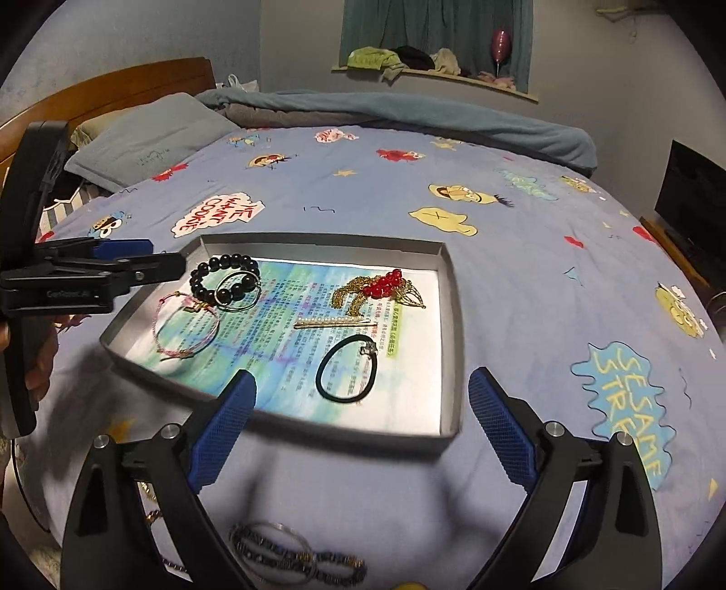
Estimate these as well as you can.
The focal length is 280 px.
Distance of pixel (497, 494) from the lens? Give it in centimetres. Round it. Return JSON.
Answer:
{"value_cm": 12}
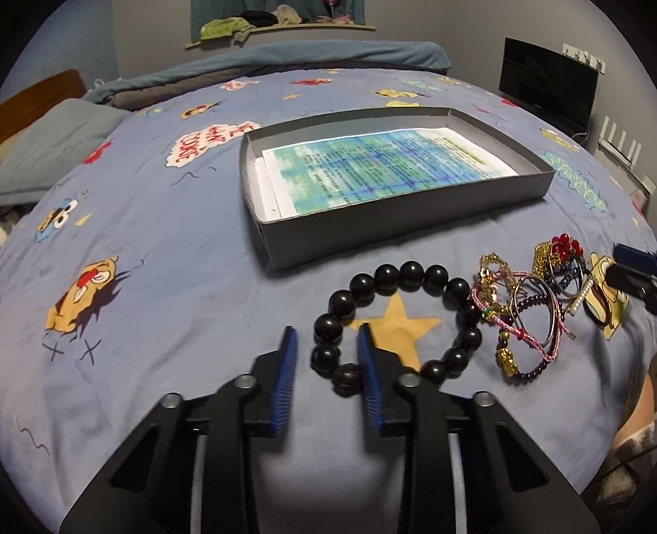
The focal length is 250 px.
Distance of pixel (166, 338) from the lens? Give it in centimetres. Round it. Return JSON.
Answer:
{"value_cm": 12}
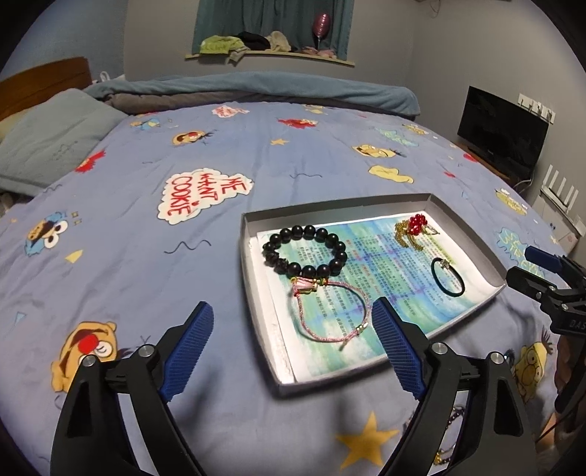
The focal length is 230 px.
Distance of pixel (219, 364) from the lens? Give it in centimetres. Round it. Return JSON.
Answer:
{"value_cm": 16}
